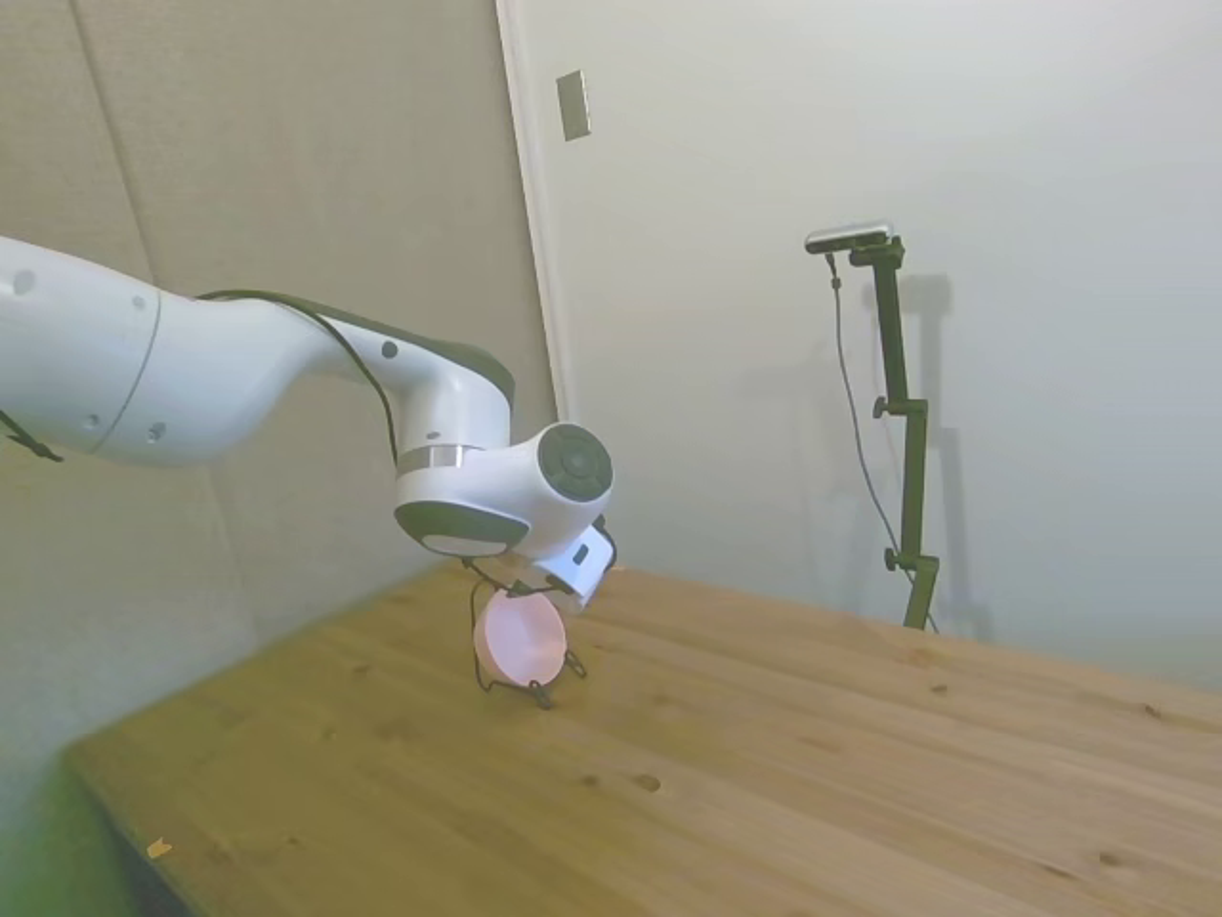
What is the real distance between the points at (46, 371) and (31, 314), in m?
0.030
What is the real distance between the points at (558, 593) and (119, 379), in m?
0.469
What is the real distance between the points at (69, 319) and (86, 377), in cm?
3.1
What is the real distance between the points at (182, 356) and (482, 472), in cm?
22.8
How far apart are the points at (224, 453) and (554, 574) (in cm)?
32.4
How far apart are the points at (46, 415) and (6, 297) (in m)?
0.064
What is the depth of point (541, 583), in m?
0.790
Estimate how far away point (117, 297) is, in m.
0.420
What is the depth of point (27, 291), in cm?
38.8
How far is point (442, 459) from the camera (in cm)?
60.2
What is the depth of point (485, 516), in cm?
60.1
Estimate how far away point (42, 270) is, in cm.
39.8
